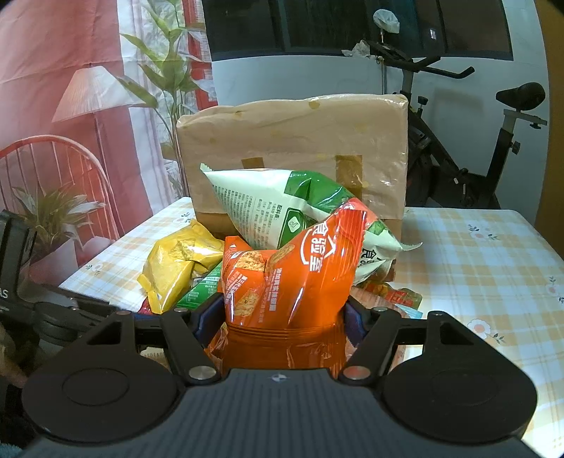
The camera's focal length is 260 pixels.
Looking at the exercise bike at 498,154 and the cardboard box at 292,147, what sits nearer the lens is the cardboard box.
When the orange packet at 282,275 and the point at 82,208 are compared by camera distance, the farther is the point at 82,208.
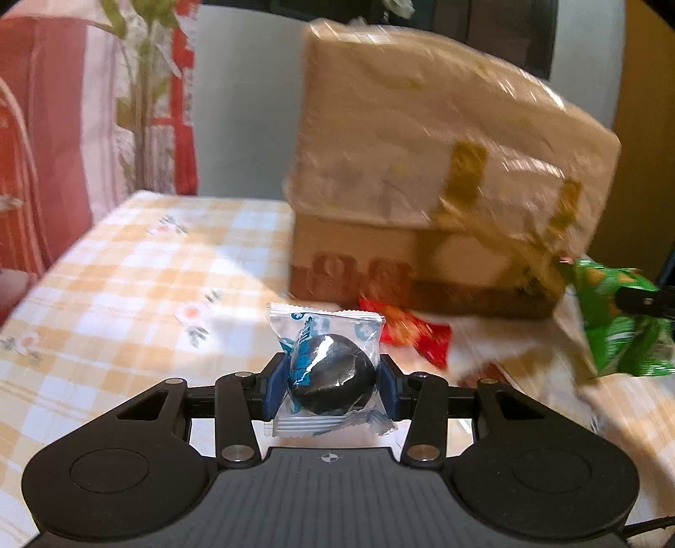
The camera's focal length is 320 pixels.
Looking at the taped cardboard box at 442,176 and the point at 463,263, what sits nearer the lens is the taped cardboard box at 442,176.
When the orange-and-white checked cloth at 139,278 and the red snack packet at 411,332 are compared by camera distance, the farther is the orange-and-white checked cloth.
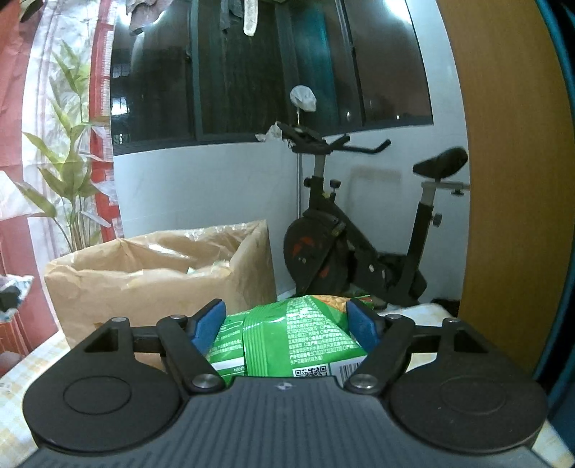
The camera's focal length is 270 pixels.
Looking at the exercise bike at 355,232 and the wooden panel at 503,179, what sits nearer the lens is the wooden panel.
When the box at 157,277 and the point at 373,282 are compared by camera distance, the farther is the point at 373,282.
